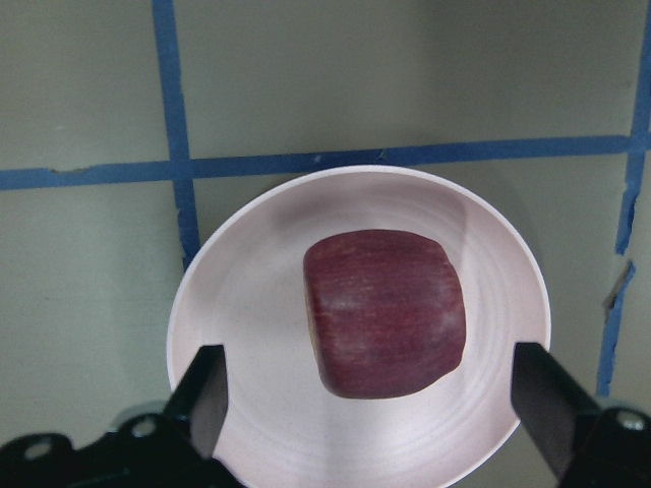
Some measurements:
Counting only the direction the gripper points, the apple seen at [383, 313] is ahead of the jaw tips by 0.027 meters.
